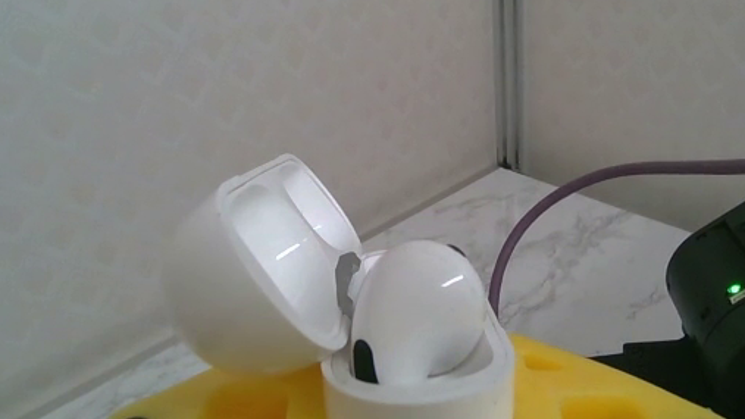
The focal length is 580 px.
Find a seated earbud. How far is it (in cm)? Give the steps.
Pixel: (418, 319)
Edges: (354, 313), (485, 313)
Size in pixels = 485 − 354 = 131 px
Physical size ≈ 1.5 cm
Depth = focal length × physical size / size in pixels = 580 × 1.5 / 131 = 6.6 cm
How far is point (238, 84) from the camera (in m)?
0.628
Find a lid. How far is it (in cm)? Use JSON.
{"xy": [249, 275], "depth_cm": 5.2}
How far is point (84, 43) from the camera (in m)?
0.512
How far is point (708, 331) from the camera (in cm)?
21.5
